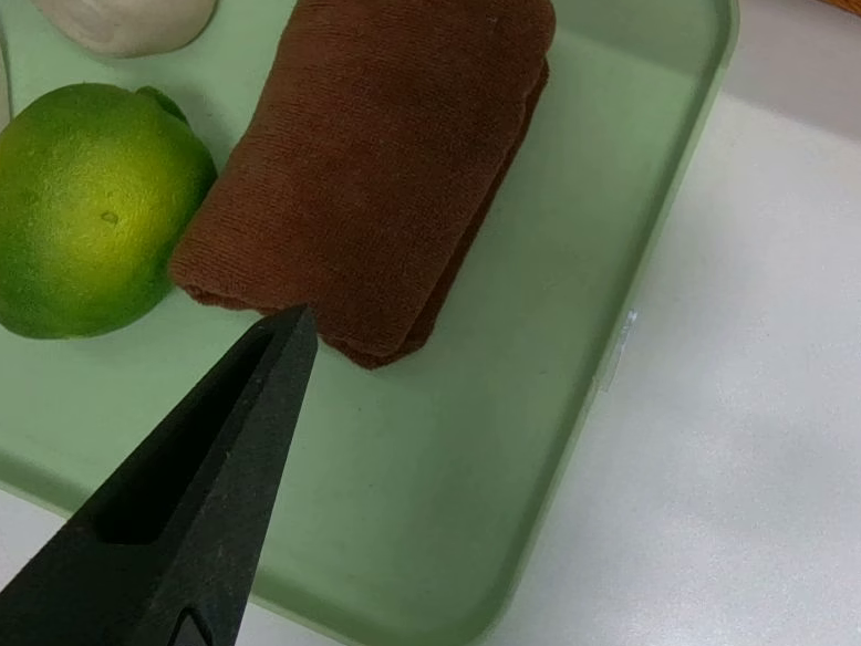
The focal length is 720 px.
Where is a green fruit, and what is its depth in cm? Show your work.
Location: (95, 176)
Endpoints: (30, 336), (130, 91)
Size in the image = sqrt((130 - 30)^2 + (336 - 91)^2) = 265 px
Actual size ≈ 8.1 cm
Depth = focal length * actual size / size in the image = 720 * 8.1 / 265 = 22.0 cm
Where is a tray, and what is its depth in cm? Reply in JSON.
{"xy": [435, 436], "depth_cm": 25.3}
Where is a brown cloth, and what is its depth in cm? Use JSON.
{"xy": [336, 222], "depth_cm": 20.3}
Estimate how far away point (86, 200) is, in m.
0.20
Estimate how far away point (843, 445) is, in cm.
24.8
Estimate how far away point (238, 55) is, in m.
0.27
